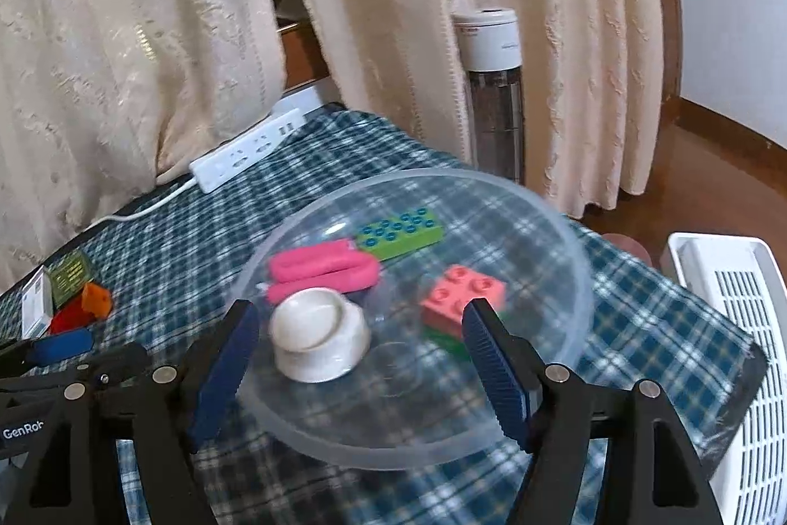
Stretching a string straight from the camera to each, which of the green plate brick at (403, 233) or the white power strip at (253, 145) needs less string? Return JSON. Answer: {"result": "the green plate brick"}
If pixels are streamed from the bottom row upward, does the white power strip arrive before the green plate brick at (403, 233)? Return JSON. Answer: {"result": "no"}
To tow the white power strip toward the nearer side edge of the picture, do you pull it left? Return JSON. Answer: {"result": "yes"}
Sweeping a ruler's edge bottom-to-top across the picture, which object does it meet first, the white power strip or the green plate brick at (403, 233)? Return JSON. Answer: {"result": "the green plate brick"}
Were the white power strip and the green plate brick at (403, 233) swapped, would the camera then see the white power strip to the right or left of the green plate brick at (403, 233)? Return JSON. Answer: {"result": "right"}
